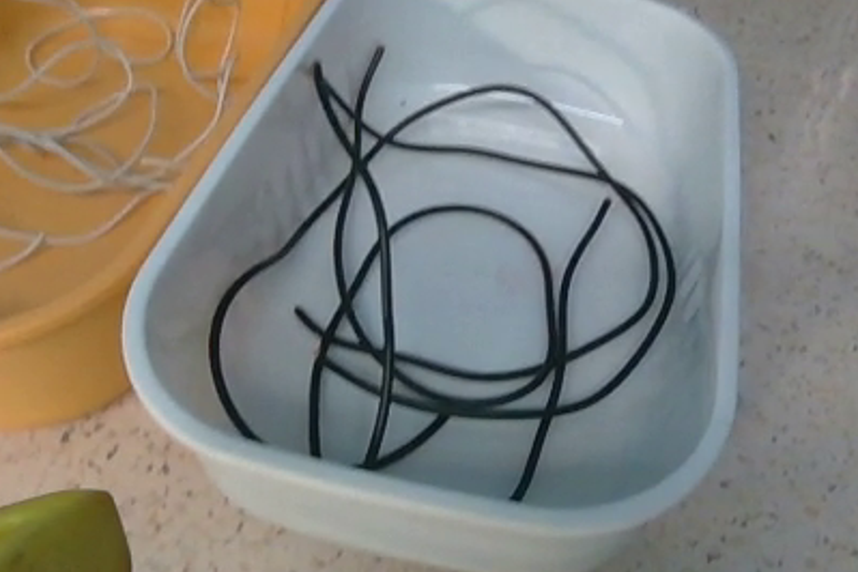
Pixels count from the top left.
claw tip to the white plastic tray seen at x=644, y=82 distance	11.7 in.
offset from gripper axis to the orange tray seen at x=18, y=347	Left 5.2 in; down 2.0 in.
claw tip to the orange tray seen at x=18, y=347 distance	6.9 in.
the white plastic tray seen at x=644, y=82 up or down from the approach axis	Down.
